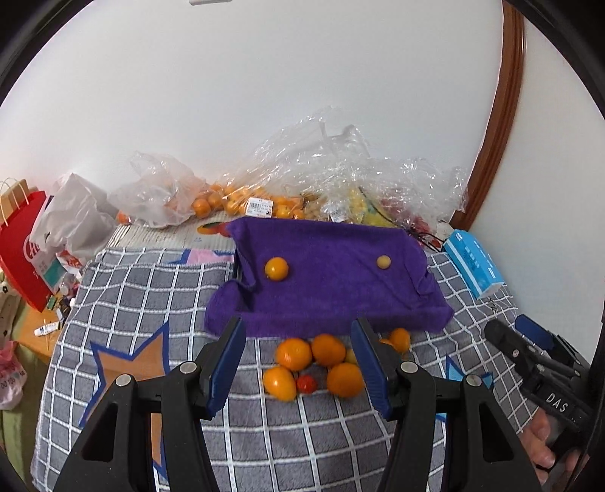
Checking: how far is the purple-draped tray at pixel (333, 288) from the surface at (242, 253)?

15 cm

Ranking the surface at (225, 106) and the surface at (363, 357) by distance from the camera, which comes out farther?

The surface at (225, 106) is further.

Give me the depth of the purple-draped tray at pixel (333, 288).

Maybe 35 cm.

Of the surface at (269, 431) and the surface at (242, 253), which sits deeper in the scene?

I'd go with the surface at (242, 253).

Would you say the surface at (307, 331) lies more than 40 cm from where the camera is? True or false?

False.

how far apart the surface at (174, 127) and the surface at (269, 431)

About 55 cm, straight-line.

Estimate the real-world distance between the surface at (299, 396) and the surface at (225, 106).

Around 51 cm, point to point.

